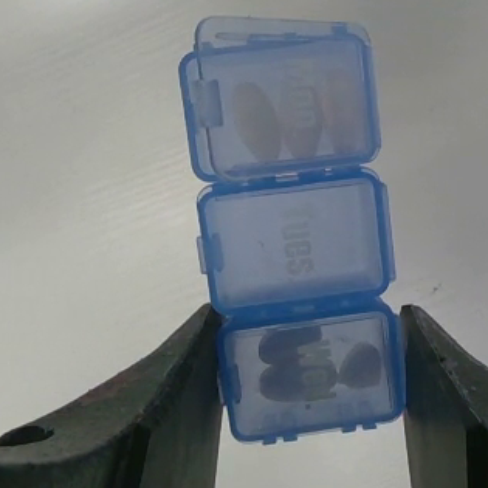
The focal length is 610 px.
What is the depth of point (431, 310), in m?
0.31
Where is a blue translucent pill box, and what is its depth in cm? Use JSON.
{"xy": [279, 99], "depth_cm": 12.2}
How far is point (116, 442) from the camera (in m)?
0.07
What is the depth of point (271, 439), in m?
0.13
